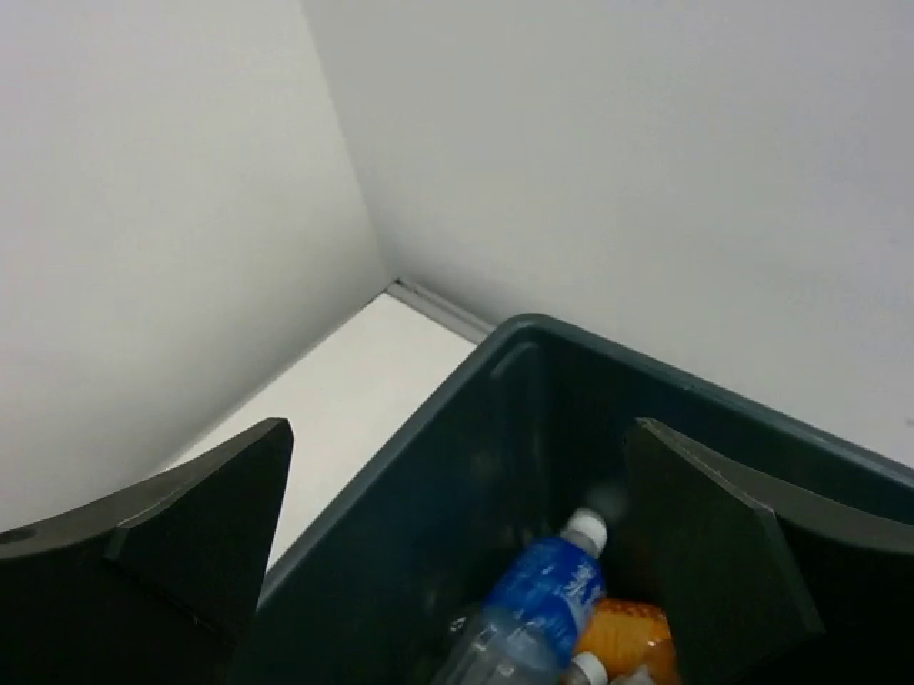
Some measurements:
Query: How big is the sideways gap from the hand to the blue-labelled bottle at (x=524, y=631), and which way, in centimetres?
Result: I'd say 4.0 cm to the right.
Query: Give me the side offset to the bin at (x=516, y=441), measured from the fingertips. I need it in centimetres.
Result: For the bin at (x=516, y=441): 3.6 cm to the right.
Query: How far does the TCP still need to travel forward to reach the level of the blue-labelled bottle at (x=524, y=631), in centimetres?
Result: About 1.7 cm.
